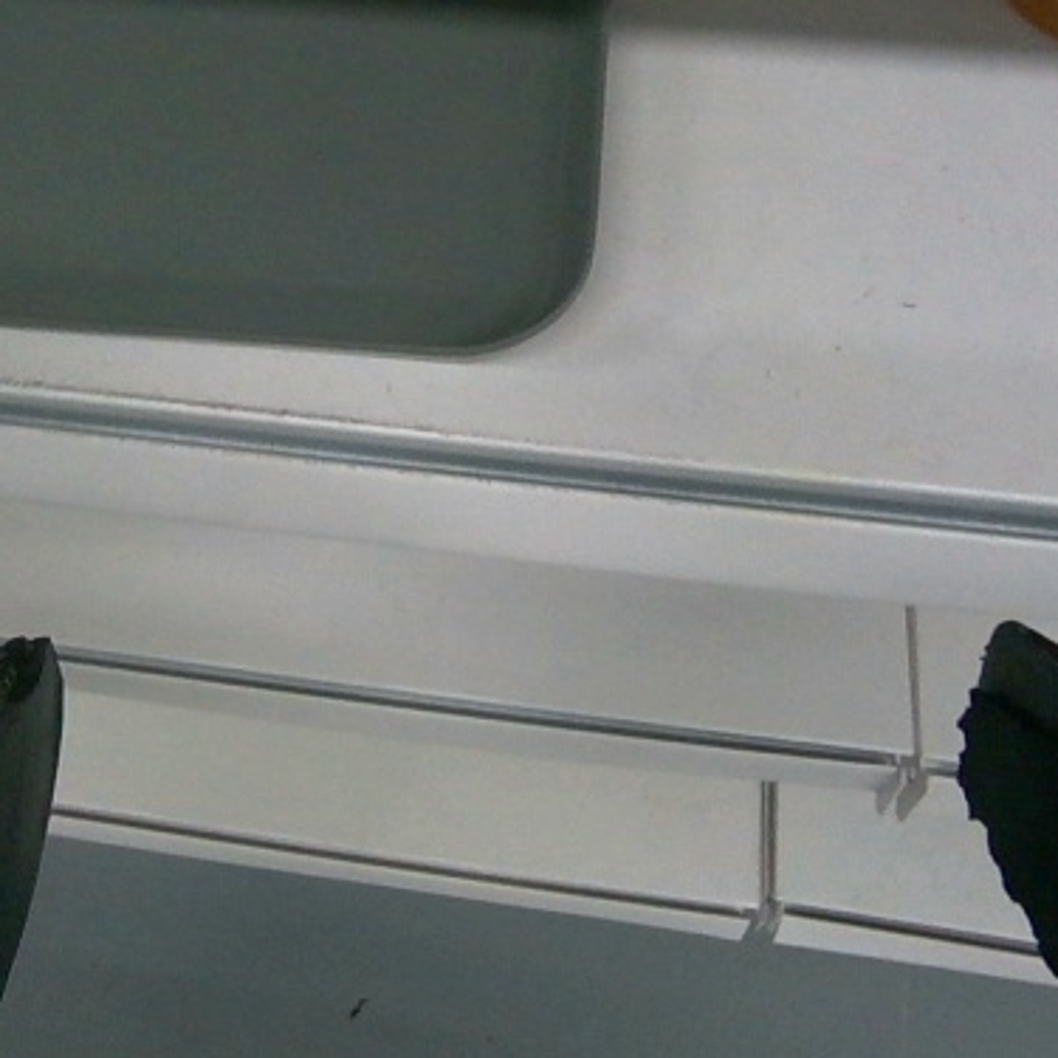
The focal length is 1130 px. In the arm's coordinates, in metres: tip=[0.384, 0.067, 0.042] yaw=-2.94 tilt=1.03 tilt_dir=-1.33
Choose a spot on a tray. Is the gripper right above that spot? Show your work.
Tray: at (148, 23)
Spot straight below the gripper: (494, 860)
Gap right in the image ≈ -0.093 m
Gap up in the image ≈ 0.223 m
Image right, in the arm's axes = (cos(yaw), sin(yaw)) = (cos(-2.94), sin(-2.94)) = (-0.980, -0.200)
Image up, in the arm's axes = (-sin(yaw), cos(yaw)) = (0.200, -0.980)
Move = gap right × image right + gap up × image up = -0.093 × (-0.980, -0.200) + 0.223 × (0.200, -0.980) = (0.136, -0.200) m
New position = tip + move = (0.384, 0.067) + (0.136, -0.200) = (0.520, -0.133) m
Length of the move = √(0.136² + (-0.200)²) = 0.242 m
Lined up (within 0.02 m)? 0.242 ≥ 0.02, so no
